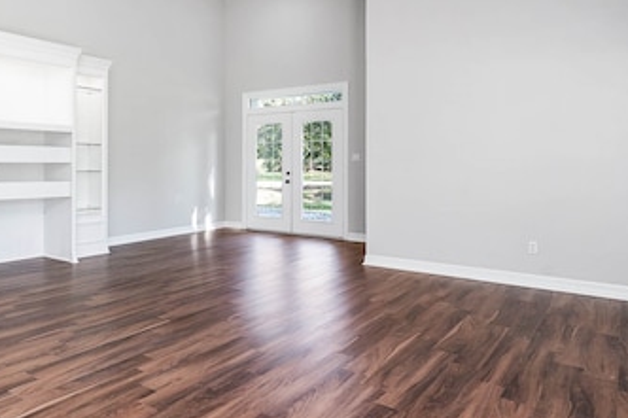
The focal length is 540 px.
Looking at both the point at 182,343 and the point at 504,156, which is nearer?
the point at 182,343

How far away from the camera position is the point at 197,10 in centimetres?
797

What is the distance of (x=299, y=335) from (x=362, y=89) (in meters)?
5.01

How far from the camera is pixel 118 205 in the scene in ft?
22.4

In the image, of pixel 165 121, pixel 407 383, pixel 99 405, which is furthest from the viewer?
pixel 165 121

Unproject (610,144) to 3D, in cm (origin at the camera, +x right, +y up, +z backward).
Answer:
(246, 58, -515)

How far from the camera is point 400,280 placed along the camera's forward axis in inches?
215

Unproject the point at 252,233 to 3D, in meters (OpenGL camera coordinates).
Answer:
(-0.99, -0.37, -8.43)

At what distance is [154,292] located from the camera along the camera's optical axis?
4.58 m

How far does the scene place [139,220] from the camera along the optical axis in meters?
7.17

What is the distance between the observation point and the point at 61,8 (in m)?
5.73

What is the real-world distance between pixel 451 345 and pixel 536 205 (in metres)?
2.27

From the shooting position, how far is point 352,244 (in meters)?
7.64

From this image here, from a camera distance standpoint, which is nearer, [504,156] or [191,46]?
[504,156]

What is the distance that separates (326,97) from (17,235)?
15.6 feet

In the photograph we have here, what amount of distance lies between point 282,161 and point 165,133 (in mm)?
1962

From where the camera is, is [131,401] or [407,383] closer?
[131,401]

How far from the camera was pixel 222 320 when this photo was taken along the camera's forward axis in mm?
3888

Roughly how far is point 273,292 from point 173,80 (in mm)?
4197

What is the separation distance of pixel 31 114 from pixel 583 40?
215 inches

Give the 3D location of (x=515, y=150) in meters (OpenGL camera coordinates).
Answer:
(1.82, 0.57, -5.49)

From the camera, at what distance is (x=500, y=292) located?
5.23 m

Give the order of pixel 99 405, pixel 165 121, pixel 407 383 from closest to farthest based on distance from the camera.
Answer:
pixel 99 405 < pixel 407 383 < pixel 165 121
